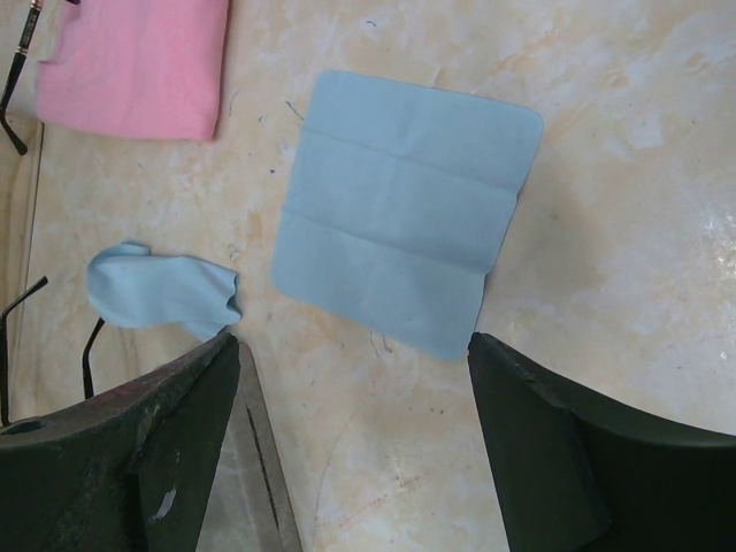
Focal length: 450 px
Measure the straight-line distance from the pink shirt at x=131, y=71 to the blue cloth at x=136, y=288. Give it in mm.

154 mm

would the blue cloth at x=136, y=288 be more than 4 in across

no

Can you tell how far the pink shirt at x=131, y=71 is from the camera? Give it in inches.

12.3 in

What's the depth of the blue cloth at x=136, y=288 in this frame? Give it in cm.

33.6 cm

